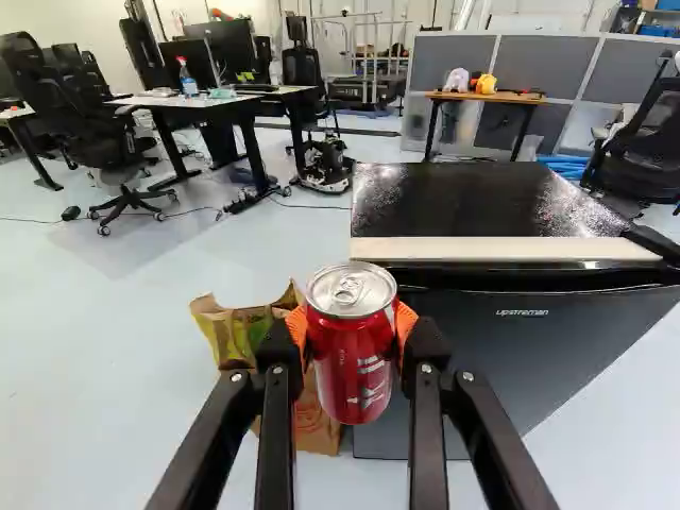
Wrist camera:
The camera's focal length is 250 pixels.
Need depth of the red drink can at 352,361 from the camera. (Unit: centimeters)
14 cm

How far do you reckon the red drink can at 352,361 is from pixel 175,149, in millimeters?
3179 mm

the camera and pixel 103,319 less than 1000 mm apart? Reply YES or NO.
NO

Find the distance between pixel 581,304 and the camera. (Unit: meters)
0.34 m

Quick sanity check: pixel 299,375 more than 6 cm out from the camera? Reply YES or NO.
YES

